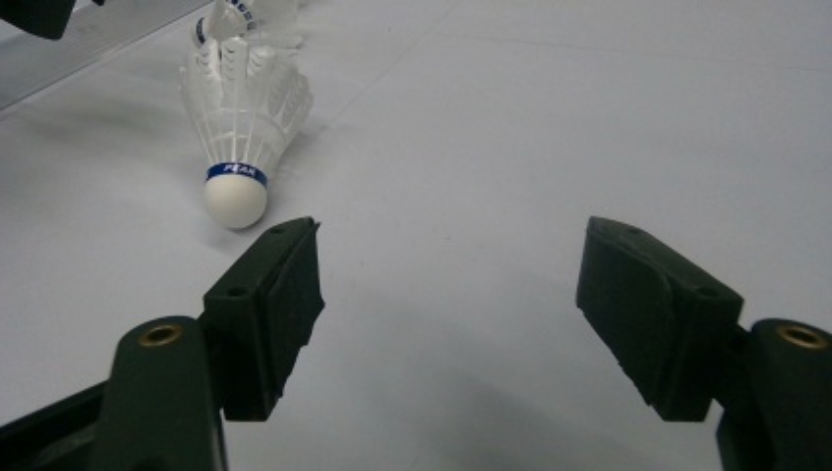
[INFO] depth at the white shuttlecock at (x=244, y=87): 186 millimetres
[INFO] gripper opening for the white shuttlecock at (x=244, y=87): 50 millimetres
